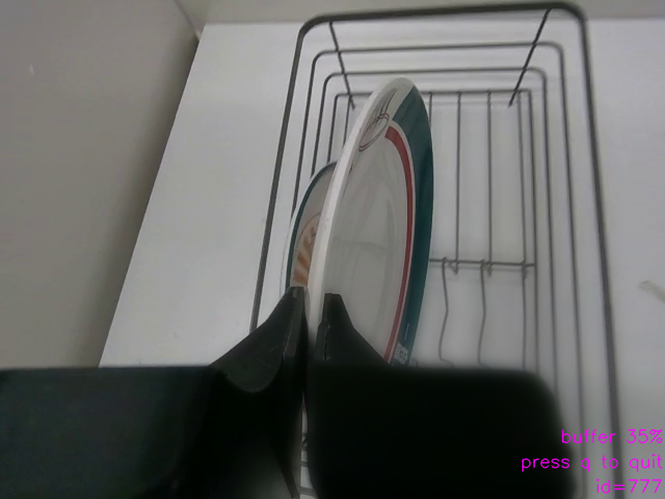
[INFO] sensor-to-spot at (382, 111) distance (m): 0.167
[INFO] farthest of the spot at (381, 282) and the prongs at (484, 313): prongs at (484, 313)
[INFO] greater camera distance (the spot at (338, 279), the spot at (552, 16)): spot at (552, 16)
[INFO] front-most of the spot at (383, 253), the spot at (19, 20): spot at (383, 253)
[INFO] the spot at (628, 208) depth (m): 0.391
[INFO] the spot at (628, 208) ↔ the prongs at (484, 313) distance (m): 0.174
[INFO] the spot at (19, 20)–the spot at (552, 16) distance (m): 0.538
